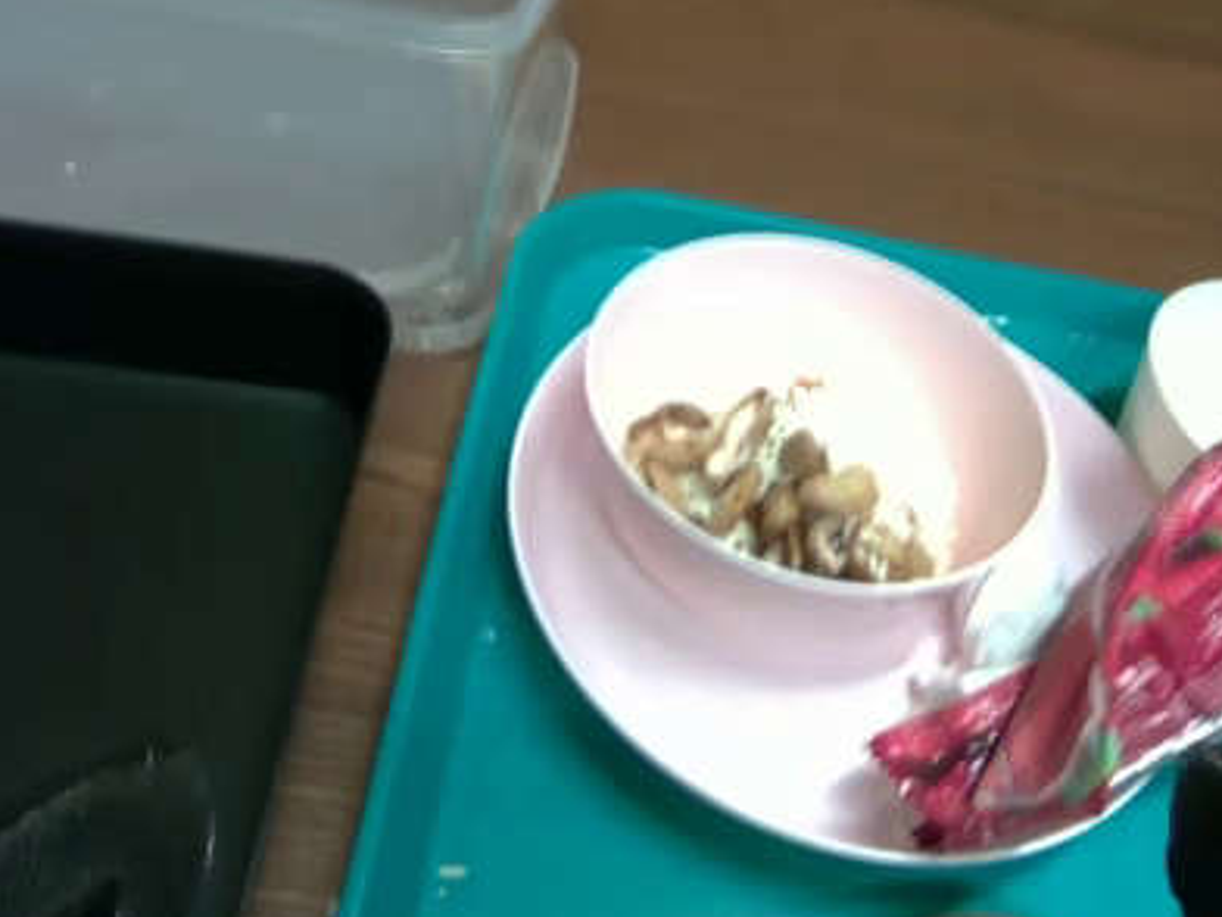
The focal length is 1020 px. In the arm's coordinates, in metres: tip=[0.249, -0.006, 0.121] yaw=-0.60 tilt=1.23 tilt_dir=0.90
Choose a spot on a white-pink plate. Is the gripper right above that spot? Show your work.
White-pink plate: pixel (746, 731)
Spot straight below the gripper: below the image
Offset right in the image ≈ 0.037 m
Offset up in the image ≈ 0.069 m
Image right, in the arm's axes = (cos(yaw), sin(yaw)) = (cos(-0.60), sin(-0.60)) = (0.825, -0.565)
Image up, in the arm's axes = (-sin(yaw), cos(yaw)) = (0.565, 0.825)
Move = offset right * image right + offset up * image up = 0.037 * (0.825, -0.565) + 0.069 * (0.565, 0.825) = (0.070, 0.036) m
Target = tip + move = (0.249, -0.006) + (0.070, 0.036) = (0.319, 0.030) m
Length of the move = sqrt(0.070^2 + 0.036^2) = 0.079 m
Lined up (within 0.02 m)? 0.079 >= 0.02, so no
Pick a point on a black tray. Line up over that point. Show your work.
Black tray: pixel (26, 419)
Spot straight below the gripper: below the image
Offset right in the image ≈ -0.149 m
Offset up in the image ≈ 0.138 m
Image right, in the arm's axes = (cos(yaw), sin(yaw)) = (cos(-0.60), sin(-0.60)) = (0.825, -0.565)
Image up, in the arm's axes = (-sin(yaw), cos(yaw)) = (0.565, 0.825)
Move = offset right * image right + offset up * image up = -0.149 * (0.825, -0.565) + 0.138 * (0.565, 0.825) = (-0.045, 0.198) m
Target = tip + move = (0.249, -0.006) + (-0.045, 0.198) = (0.204, 0.192) m
Length of the move = sqrt((-0.045)^2 + 0.198^2) = 0.203 m
Lined up already (within 0.02 m)? 0.203 >= 0.02, so no
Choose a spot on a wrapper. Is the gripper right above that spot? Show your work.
Wrapper: pixel (1220, 609)
Spot straight below the gripper: below the image
Offset right in the image ≈ 0.130 m
Offset up in the image ≈ 0.082 m
Image right, in the arm's axes = (cos(yaw), sin(yaw)) = (cos(-0.60), sin(-0.60)) = (0.825, -0.565)
Image up, in the arm's axes = (-sin(yaw), cos(yaw)) = (0.565, 0.825)
Move = offset right * image right + offset up * image up = 0.130 * (0.825, -0.565) + 0.082 * (0.565, 0.825) = (0.154, -0.006) m
Target = tip + move = (0.249, -0.006) + (0.154, -0.006) = (0.403, -0.012) m
Length of the move = sqrt(0.154^2 + (-0.006)^2) = 0.154 m
Lined up (within 0.02 m)? 0.154 >= 0.02, so no
